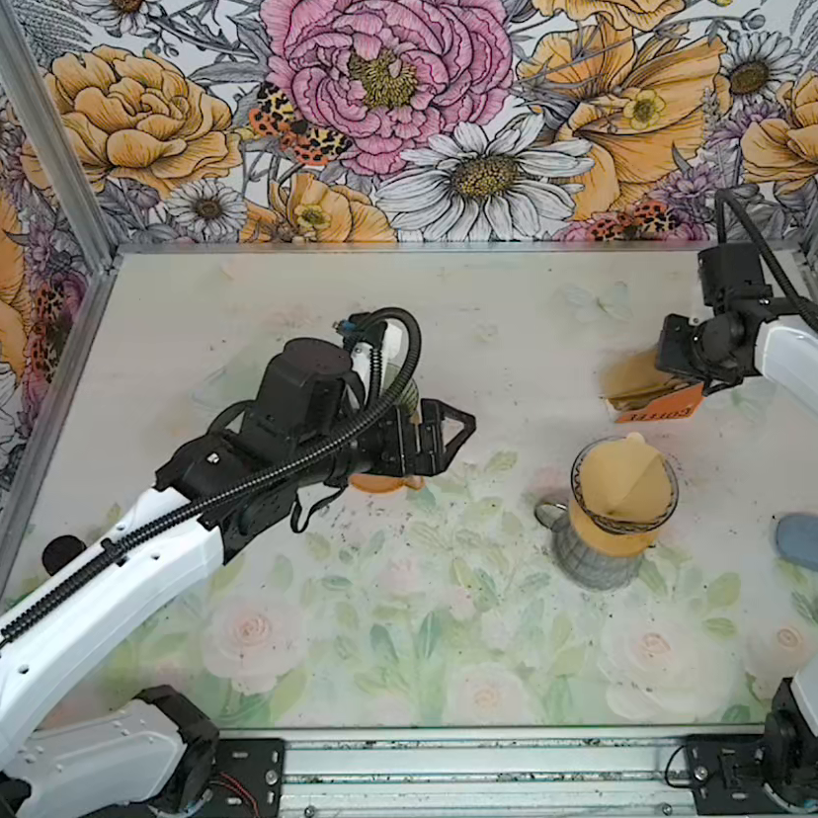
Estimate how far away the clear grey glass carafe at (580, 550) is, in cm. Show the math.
Actual size ≈ 12.7 cm
Opposite edges: (532, 519), (627, 580)
Size in pixels = sqrt((627 - 532)^2 + (580 - 519)^2) = 113 px
Focal length ≈ 750 px
Depth = focal length * actual size / size in pixels = 750 * 12.7 / 113 = 84.3 cm
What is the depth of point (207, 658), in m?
0.83
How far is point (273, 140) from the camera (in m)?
1.14
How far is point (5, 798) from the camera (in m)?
0.42
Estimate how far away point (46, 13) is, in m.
0.98
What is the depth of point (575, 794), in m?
0.74
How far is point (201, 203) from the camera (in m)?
1.23
